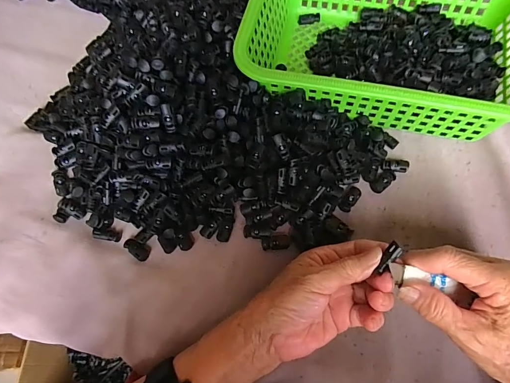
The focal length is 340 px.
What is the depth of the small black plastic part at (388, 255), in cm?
25.6
